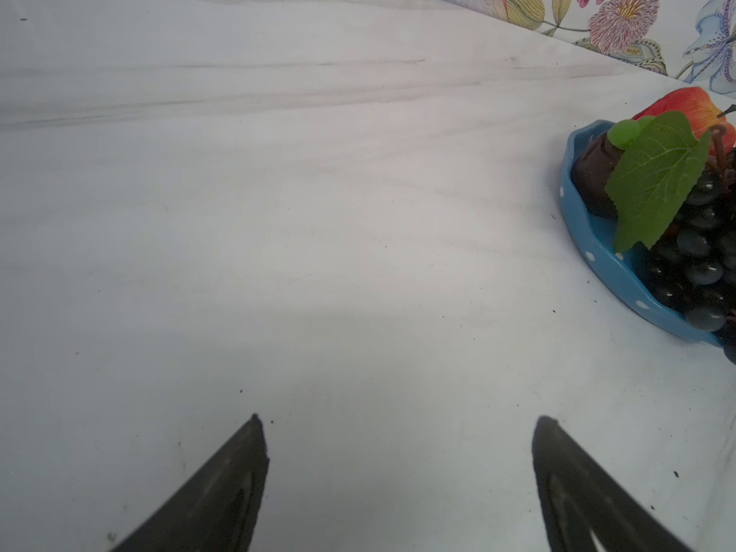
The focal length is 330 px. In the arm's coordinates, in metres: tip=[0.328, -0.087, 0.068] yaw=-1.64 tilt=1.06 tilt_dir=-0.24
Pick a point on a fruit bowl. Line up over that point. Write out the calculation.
Fruit bowl: pixel (612, 265)
Spot straight below the gripper: (362, 449)
Error right in the picture ≈ 0.156 m
Error up in the picture ≈ 0.098 m
Picture right, in the arm's axes = (cos(yaw), sin(yaw)) = (cos(-1.64), sin(-1.64)) = (-0.069, -0.998)
Picture up, in the arm's axes = (-sin(yaw), cos(yaw)) = (0.998, -0.069)
Move = error right × picture right + error up × picture up = 0.156 × (-0.069, -0.998) + 0.098 × (0.998, -0.069) = (0.087, -0.162) m
Target = tip + move = (0.328, -0.087) + (0.087, -0.162) = (0.415, -0.249) m
Length of the move = √(0.087² + (-0.162)²) = 0.184 m
Lined up to begin with (within 0.02 m)? 0.184 ≥ 0.02, so no
